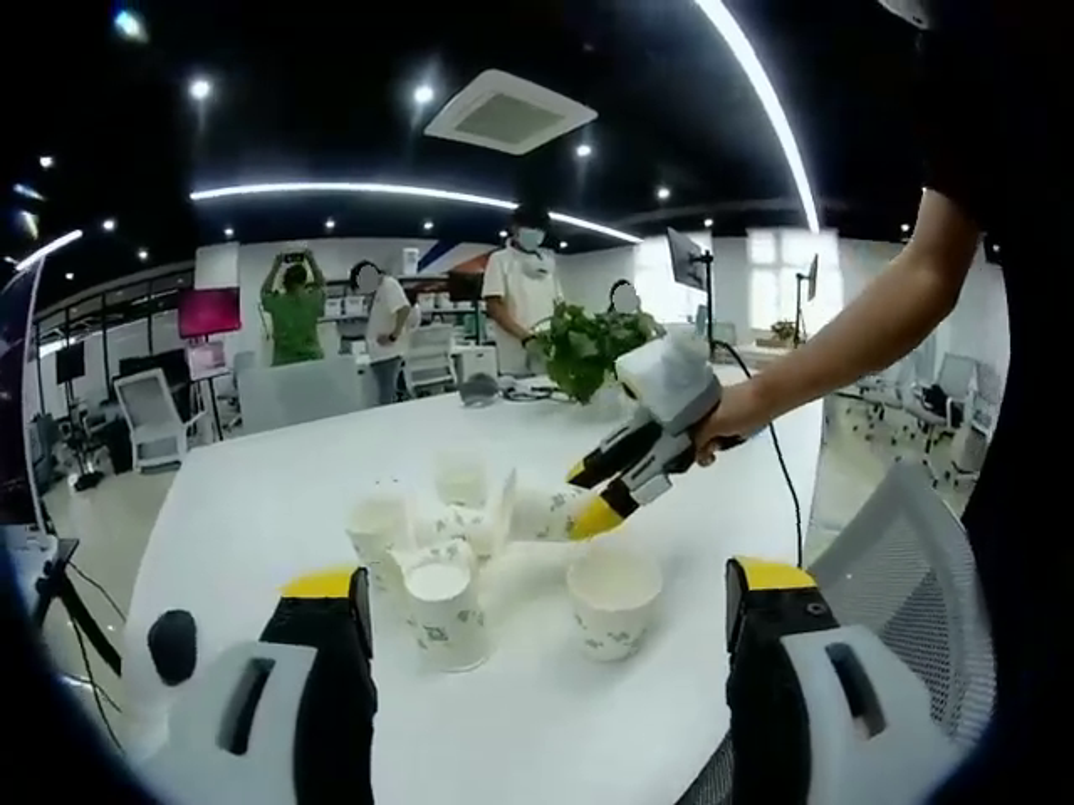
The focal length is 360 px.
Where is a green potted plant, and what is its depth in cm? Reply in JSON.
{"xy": [579, 344], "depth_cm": 84.2}
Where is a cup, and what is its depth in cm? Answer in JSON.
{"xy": [613, 586], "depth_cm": 23.6}
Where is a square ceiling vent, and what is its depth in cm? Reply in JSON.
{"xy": [505, 113], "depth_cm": 190.7}
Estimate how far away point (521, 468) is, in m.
0.654
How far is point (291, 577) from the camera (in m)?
0.310
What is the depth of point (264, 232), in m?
3.455
